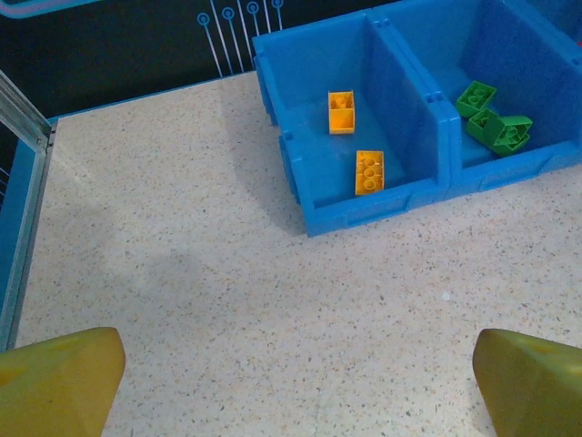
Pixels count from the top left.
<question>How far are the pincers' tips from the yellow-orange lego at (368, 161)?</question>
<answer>35.9 cm</answer>
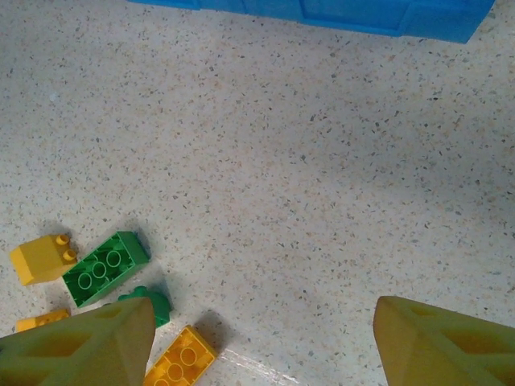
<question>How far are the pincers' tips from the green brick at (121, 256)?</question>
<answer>18.9 cm</answer>
